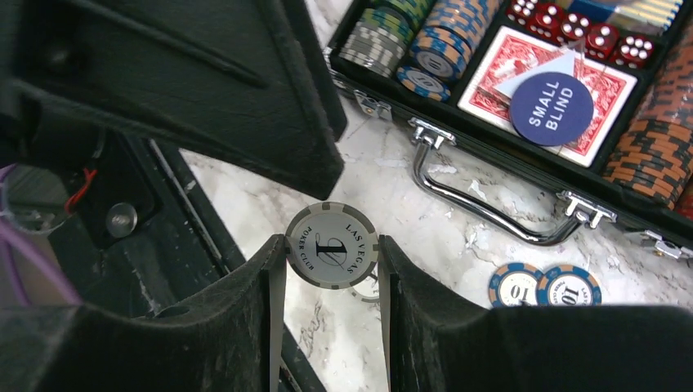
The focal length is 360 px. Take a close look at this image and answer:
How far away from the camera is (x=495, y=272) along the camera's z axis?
0.801 feet

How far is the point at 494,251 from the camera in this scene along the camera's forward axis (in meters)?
0.25

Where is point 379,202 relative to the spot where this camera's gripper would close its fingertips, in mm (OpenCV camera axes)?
(29, -15, 119)

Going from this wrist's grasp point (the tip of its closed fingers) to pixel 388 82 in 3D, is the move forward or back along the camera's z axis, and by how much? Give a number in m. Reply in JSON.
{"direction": "forward", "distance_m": 0.086}

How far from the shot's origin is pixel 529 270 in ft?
0.79

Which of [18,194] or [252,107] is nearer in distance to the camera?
[252,107]

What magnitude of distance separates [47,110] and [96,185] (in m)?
0.07

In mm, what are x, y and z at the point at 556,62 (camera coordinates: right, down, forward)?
(133, -87, 224)

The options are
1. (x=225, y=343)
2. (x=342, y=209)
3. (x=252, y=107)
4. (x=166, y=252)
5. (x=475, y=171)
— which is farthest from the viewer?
(x=166, y=252)

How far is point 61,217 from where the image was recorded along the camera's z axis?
1.057 feet

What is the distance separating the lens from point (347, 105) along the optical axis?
283 millimetres

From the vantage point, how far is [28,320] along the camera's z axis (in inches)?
1.33

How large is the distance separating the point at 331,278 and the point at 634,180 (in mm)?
178

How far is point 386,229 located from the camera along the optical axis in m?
0.27

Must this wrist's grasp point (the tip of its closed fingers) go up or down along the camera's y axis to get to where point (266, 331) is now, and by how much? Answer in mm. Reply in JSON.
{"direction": "down", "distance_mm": 17}

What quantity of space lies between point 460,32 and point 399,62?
0.04 m

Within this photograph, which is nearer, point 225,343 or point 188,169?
point 225,343

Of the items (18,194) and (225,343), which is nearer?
(225,343)

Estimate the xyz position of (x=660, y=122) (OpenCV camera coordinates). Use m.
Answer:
(0.177, -0.043, 0.198)

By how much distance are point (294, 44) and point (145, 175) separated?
278 millimetres

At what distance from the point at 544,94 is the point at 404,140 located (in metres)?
0.10

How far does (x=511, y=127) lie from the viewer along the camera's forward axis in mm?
231

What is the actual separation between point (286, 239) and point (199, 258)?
0.601 feet

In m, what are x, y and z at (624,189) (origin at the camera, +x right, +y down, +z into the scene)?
(0.157, -0.005, 0.200)

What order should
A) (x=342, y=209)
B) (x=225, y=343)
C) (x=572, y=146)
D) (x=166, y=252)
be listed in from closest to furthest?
(x=225, y=343) → (x=342, y=209) → (x=572, y=146) → (x=166, y=252)

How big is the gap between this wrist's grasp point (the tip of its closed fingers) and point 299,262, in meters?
0.02

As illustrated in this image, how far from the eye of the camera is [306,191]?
0.10 m
